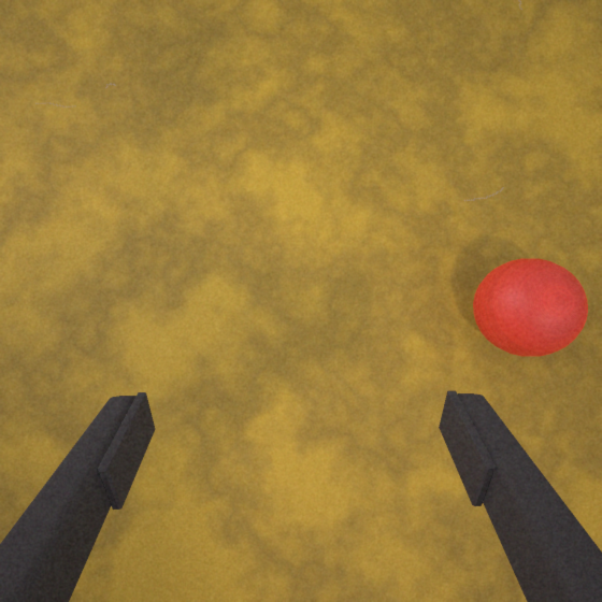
**how far the spot at pixel (96,88) from the ball located at (530,307)
Measure in millimetres.**
219

**Of the two, the ball located at (530,307) and the spot at pixel (96,88), which is closest to the camera?**
ball located at (530,307)

**Looking at this photo, what's the depth of the spot at pixel (354,206), in millimetres?**
181

